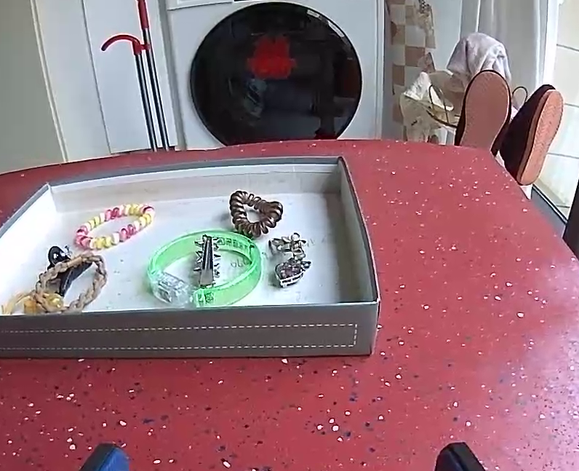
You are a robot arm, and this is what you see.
Please report the distance between the lens and pixel (x=544, y=274). Report lengths in cm. Leave out the unit.
29.5

Of the grey tray near (x=154, y=338) and pixel (x=79, y=69), which sits deeper in the scene?
pixel (x=79, y=69)

Of the two, pixel (x=347, y=223) and pixel (x=463, y=311), which one is farther back?
pixel (x=347, y=223)

What's the distance to pixel (x=188, y=294) from the camera position in cm? Leave out the unit.
26.3

Please give distance of pixel (x=79, y=69) from pixel (x=347, y=223). Report lengths in cm. Leave out the unit.
117.0

How far is pixel (x=476, y=443) from me, looking through this camera in cm? Leave out the unit.
18.0

